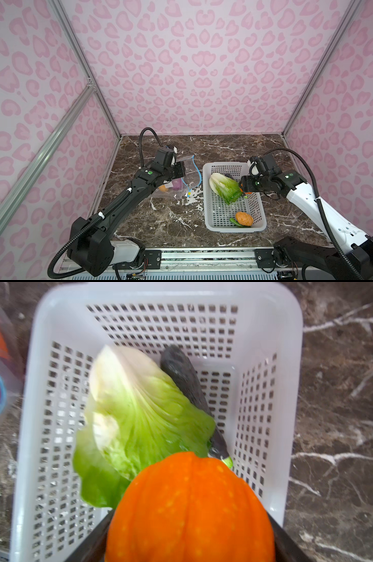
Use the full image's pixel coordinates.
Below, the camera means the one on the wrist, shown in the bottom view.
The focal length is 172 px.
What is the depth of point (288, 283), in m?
0.24
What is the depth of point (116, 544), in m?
0.06
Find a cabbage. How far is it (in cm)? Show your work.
Position in the image: (137, 414)
Endpoints: (85, 421), (209, 448)
Apparent size = sqrt((209 - 85)^2 + (448 - 421)^2) = 127 px
Actual size ≈ 13.3 cm
Distance = focal length * actual size / apparent size = 172 * 13.3 / 127 = 18.0 cm
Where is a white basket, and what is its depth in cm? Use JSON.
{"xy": [29, 425], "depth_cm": 18.6}
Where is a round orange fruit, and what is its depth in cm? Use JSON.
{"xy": [189, 513], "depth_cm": 6.2}
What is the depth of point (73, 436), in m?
0.23
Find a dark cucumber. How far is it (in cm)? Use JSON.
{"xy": [182, 375], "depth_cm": 21.1}
